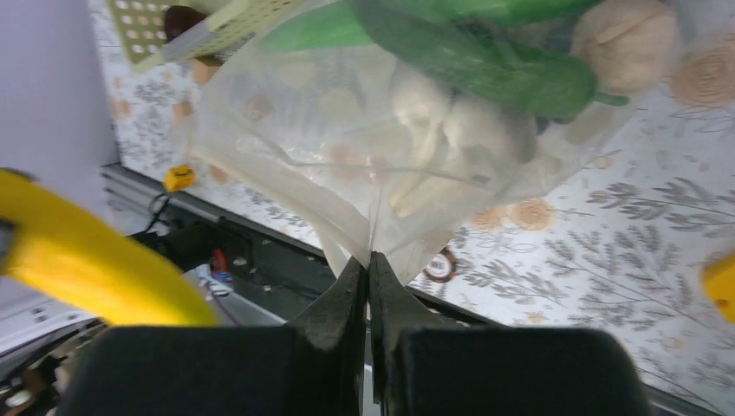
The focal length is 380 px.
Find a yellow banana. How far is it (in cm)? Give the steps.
Pixel: (72, 259)
Edges: (77, 306), (116, 231)
Span in pixels = √((116 - 77)² + (306 - 231)²) = 85 px
True span ≈ 3.6 cm
Depth = focal length · true span / span in pixels = 380 · 3.6 / 85 = 16.1 cm
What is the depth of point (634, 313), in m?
0.287
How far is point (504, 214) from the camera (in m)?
0.316
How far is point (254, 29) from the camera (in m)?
0.379
